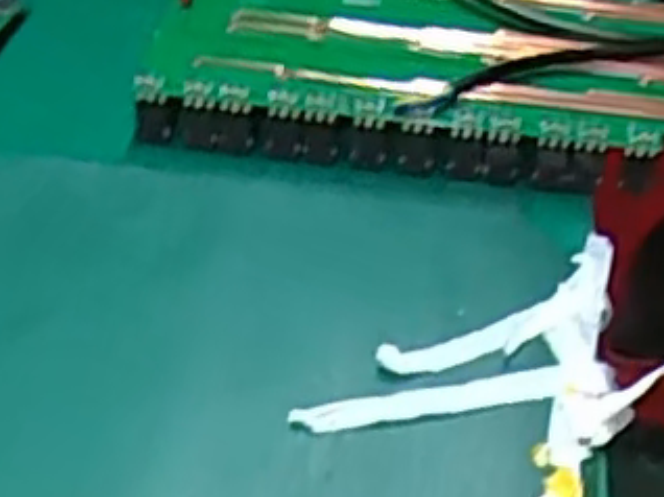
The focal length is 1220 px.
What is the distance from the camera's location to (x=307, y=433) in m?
0.454

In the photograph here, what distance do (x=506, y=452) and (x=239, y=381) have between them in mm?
106

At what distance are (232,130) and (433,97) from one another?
9.4 cm

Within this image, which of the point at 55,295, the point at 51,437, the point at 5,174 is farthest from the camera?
the point at 5,174

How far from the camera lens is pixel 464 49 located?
58.3 cm

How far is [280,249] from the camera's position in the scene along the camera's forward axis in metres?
0.529

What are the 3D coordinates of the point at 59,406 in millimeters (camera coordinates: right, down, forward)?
(-100, 58, 455)

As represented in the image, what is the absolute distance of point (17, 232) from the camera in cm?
51.9

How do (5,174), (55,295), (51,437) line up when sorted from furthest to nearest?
(5,174), (55,295), (51,437)

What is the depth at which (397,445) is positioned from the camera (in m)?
0.448

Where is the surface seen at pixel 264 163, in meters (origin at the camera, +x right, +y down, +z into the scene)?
(-0.031, -0.039, 0.568)

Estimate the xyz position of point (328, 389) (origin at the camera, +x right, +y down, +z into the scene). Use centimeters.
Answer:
(-0.1, 5.4, 46.7)

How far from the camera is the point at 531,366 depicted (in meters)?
0.474

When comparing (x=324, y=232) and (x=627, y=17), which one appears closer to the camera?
(x=324, y=232)

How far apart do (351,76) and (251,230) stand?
0.089m

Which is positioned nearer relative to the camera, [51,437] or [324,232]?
[51,437]

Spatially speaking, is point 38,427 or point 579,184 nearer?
point 38,427

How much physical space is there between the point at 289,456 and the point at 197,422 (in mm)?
37

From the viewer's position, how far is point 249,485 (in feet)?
1.427

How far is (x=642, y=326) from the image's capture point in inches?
58.44

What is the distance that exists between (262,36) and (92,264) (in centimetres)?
14.4

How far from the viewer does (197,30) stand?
0.588 m

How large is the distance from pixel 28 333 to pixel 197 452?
3.50 inches
